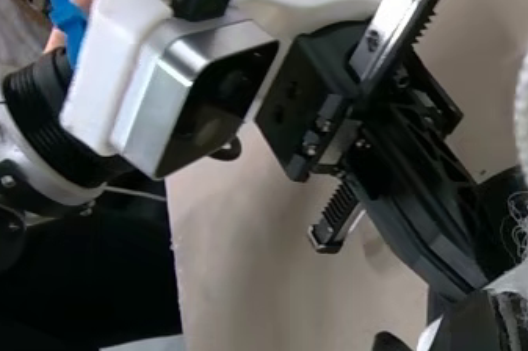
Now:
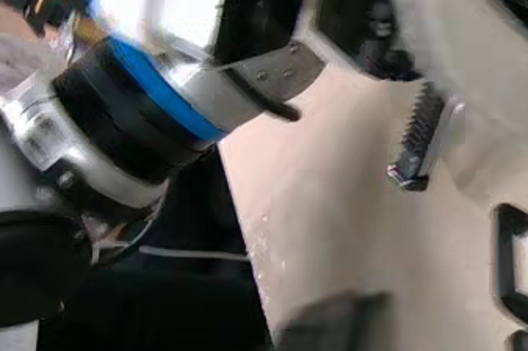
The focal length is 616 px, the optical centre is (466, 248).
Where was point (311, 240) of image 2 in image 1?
[231, 255]
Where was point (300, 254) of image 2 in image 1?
[219, 266]
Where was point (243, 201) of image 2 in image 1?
[175, 193]
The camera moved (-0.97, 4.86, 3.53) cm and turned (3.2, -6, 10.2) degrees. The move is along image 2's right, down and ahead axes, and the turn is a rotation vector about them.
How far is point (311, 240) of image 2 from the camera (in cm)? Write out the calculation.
Match in image 1: (231, 255)
Lens distortion: small
Without the rotation = (231, 255) rotated by (-3.2, 6, -10.2) degrees = (309, 323)
Parallax in y = 323 − 240 = 83 px
Pixels from centre = 323 − 248 = 75 px
Depth = (focal length × move down − pixels from centre × move ahead) ÷ parallax = (616 × 4.86 − 75 × 3.53) ÷ 83 = (2993.76 − 264.75) ÷ 83 = 2729.01 ÷ 83 = 32.9 cm
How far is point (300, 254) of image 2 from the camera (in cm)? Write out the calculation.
Match in image 1: (219, 266)
Lens distortion: small
Without the rotation = (219, 266) rotated by (-3.2, 6, -10.2) degrees = (300, 336)
Parallax in y = 336 − 254 = 82 px
Pixels from centre = 336 − 248 = 88 px
Depth = (focal length × move down − pixels from centre × move ahead) ÷ parallax = (616 × 4.86 − 88 × 3.53) ÷ 82 = (2993.76 − 310.64) ÷ 82 = 2683.12 ÷ 82 = 32.7 cm
